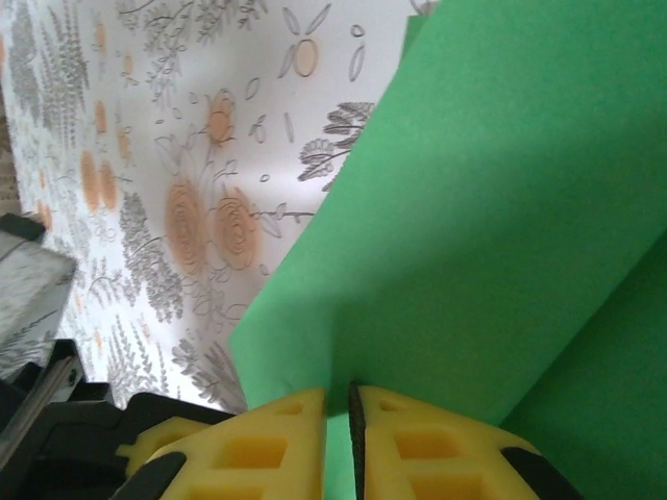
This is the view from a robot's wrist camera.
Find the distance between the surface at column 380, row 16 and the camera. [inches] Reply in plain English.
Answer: The estimated depth of the surface at column 380, row 16 from the camera is 3.4 in.
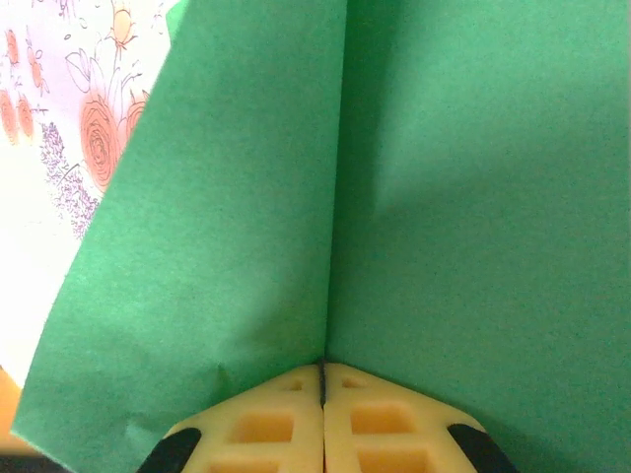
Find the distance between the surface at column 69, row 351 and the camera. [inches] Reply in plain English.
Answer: The estimated depth of the surface at column 69, row 351 from the camera is 2.8 in.
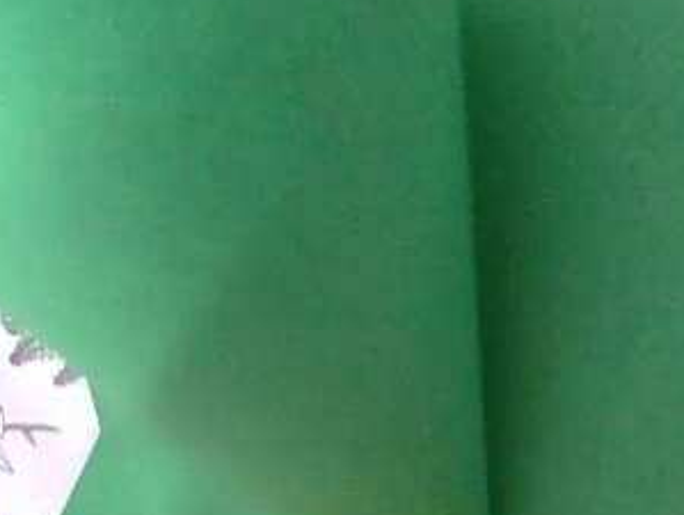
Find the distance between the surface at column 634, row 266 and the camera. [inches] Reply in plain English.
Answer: The estimated depth of the surface at column 634, row 266 from the camera is 2.4 in.
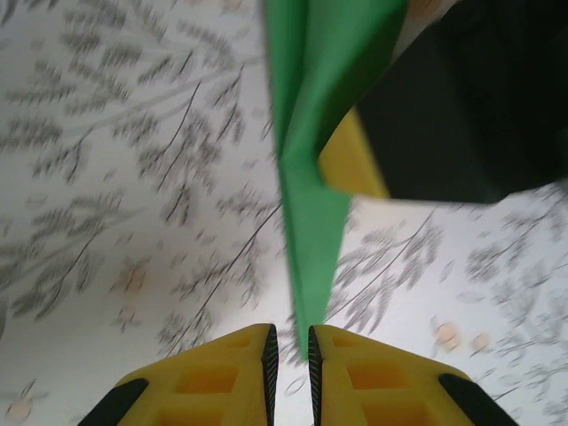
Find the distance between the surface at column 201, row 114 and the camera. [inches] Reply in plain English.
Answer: The estimated depth of the surface at column 201, row 114 from the camera is 6.0 in.
